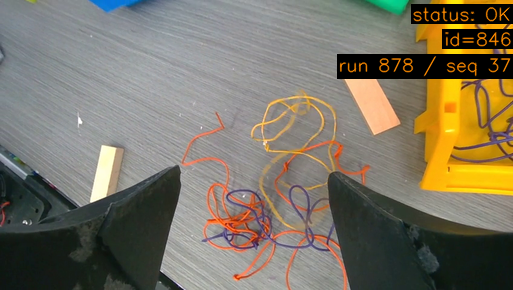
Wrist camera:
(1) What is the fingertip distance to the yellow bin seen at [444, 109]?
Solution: approx. 0.133 metres
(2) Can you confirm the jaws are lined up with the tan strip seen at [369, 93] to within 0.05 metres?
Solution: no
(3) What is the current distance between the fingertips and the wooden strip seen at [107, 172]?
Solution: approx. 0.258 metres
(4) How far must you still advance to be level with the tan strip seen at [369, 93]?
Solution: approx. 0.113 metres
